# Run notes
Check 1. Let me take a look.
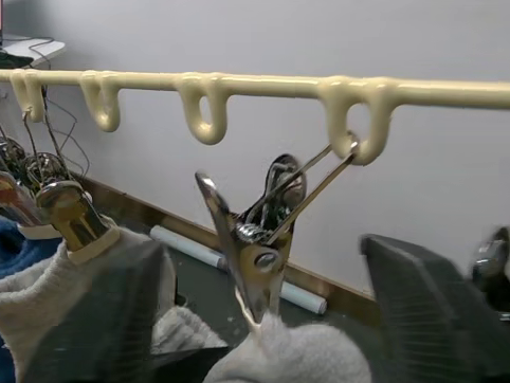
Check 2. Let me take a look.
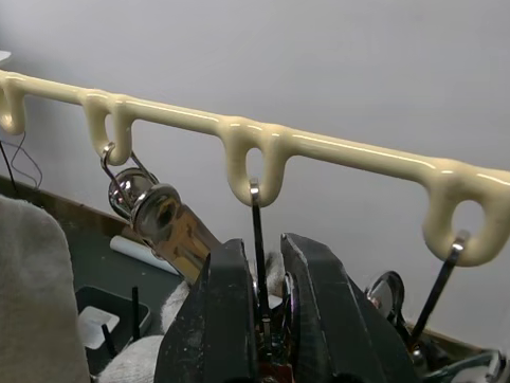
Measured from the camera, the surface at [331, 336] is 65 mm away.
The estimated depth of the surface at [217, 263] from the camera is 80 mm.
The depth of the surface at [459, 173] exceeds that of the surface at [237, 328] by 38 mm.
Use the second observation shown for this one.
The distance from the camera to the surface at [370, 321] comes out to 69 mm.
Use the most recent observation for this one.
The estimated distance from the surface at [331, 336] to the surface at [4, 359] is 205 mm.
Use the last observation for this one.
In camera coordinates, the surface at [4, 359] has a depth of 200 mm.
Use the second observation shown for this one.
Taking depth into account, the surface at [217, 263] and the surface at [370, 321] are 29 mm apart.
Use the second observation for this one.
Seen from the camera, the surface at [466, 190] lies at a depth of 104 mm.
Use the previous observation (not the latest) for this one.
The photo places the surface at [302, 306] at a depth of 1138 mm.
